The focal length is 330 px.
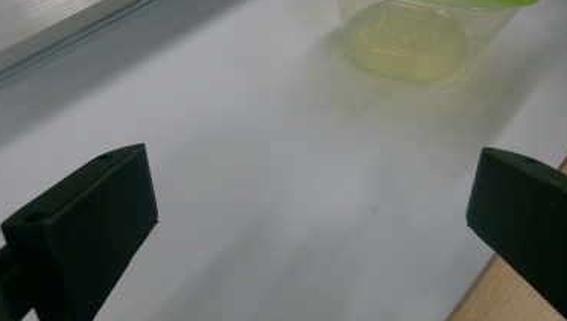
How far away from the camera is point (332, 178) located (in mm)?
148

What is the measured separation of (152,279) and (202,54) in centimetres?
12.6

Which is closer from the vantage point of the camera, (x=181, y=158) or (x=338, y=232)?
(x=338, y=232)

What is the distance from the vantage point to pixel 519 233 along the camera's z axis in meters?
0.076

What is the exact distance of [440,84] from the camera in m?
0.175

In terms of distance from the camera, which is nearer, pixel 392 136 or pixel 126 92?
pixel 392 136

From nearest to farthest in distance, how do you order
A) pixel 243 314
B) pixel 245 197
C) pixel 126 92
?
pixel 243 314 → pixel 245 197 → pixel 126 92

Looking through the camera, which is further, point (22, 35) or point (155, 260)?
point (22, 35)

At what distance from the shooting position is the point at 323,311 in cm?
11.9

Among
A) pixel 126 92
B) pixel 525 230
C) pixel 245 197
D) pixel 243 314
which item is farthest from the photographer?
pixel 126 92

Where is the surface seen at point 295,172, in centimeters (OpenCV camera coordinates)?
(0.6, 0.6, 15.0)

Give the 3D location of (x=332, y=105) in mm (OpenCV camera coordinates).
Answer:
(25, -28, 170)

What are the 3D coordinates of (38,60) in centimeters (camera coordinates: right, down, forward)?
(-14.0, -5.7, 19.1)

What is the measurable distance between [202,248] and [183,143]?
0.177 feet

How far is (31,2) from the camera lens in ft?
0.646

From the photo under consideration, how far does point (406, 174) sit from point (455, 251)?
38 millimetres

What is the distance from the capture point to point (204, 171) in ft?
0.497

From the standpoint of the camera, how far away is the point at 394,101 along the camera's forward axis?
0.559ft

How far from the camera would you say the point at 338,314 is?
118mm

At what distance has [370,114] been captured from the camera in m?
0.166

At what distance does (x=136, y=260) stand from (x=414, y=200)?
0.117 metres

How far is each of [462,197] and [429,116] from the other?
0.045 metres

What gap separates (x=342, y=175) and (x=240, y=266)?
59mm
